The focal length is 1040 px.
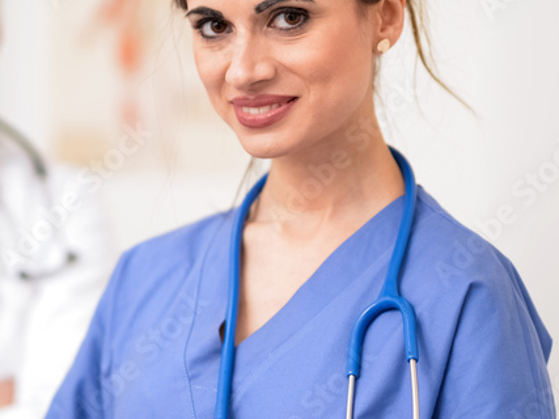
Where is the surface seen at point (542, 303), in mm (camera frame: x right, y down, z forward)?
(460, 166, 1860)

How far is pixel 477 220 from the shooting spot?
1978 mm

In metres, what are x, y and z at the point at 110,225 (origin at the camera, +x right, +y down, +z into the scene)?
(-0.31, 0.03, 1.86)

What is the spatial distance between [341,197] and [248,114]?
151 millimetres

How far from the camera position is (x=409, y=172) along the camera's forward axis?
1130mm

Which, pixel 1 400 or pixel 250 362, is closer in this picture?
pixel 250 362

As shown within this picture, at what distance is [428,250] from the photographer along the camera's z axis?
1039mm

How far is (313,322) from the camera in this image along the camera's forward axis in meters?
1.05

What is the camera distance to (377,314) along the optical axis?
100 cm

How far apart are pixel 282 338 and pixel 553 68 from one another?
0.99 m

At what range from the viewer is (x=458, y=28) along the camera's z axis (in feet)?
6.49

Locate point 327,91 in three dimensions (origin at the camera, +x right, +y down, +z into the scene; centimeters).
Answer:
(5, -11, 102)

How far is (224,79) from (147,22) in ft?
7.52

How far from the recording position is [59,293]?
1706 millimetres

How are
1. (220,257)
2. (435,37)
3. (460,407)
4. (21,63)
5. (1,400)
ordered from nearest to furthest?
(460,407) < (220,257) < (1,400) < (435,37) < (21,63)

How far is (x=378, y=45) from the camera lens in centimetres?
109

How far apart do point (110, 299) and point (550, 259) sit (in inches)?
36.2

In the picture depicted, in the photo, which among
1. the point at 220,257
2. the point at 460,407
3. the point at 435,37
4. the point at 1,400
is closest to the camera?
the point at 460,407

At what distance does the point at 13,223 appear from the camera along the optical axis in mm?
1768

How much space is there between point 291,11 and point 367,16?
0.27 feet

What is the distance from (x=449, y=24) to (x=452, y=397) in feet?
3.77

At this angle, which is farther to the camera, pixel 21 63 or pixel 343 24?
pixel 21 63

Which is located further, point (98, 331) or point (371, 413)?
point (98, 331)
